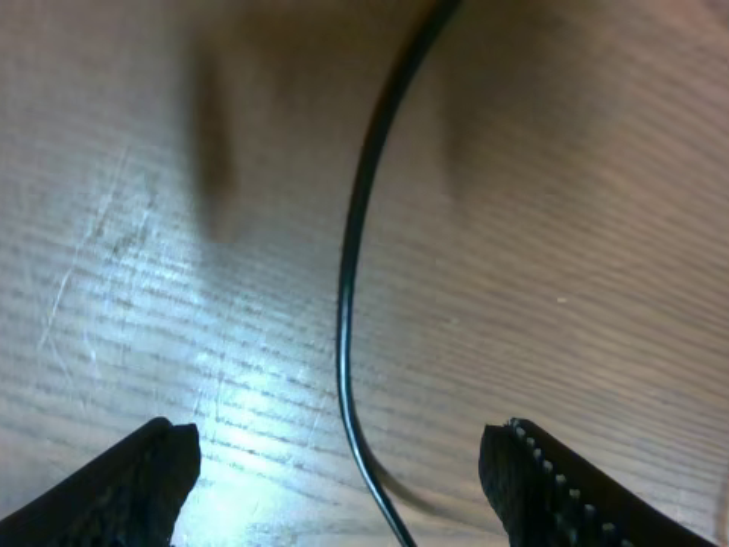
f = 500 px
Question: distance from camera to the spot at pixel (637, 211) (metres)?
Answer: It's about 0.158 m away.

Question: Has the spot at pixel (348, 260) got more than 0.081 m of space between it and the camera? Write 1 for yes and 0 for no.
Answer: 1

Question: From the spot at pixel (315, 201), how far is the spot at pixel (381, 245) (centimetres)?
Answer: Straight line: 2.4 cm.

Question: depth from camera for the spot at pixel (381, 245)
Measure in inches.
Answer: The spot at pixel (381, 245) sits about 5.7 in away.

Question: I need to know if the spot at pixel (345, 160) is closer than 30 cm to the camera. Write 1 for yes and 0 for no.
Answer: 1

